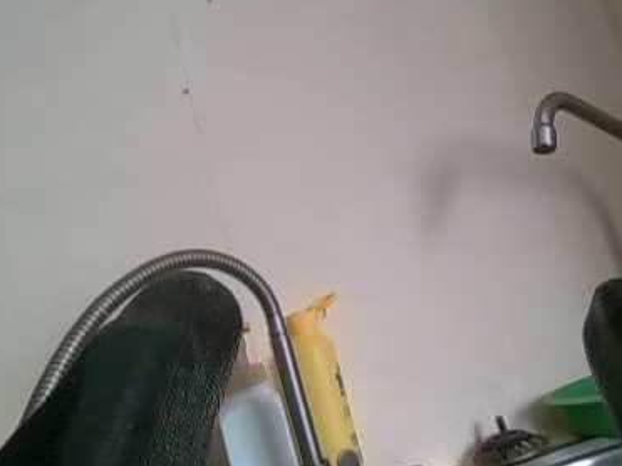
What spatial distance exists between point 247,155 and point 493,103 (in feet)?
0.993

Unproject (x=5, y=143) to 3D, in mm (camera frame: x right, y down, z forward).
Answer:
(-274, -81, 642)

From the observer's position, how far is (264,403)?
572 mm

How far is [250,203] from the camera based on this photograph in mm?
680

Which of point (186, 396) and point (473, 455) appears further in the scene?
point (473, 455)

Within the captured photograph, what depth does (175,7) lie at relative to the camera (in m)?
0.732

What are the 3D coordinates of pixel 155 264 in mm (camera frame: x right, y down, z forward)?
(-104, 21, 470)

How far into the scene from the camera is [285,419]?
57.4 centimetres

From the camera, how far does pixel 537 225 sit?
30.00 inches

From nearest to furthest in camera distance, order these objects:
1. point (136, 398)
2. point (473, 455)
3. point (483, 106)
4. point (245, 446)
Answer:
point (136, 398) < point (245, 446) < point (473, 455) < point (483, 106)

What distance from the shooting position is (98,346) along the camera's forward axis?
0.077m

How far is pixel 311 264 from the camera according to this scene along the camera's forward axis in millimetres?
675

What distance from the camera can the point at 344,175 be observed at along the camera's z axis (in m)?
0.723

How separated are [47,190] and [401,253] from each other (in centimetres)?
34.3

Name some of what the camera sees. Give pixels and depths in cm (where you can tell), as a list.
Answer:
- tap (292, 383): 53.0 cm
- yellow bottle (321, 403)

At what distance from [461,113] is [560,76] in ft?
0.487

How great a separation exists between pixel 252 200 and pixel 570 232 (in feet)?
1.209

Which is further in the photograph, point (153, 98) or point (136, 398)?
point (153, 98)
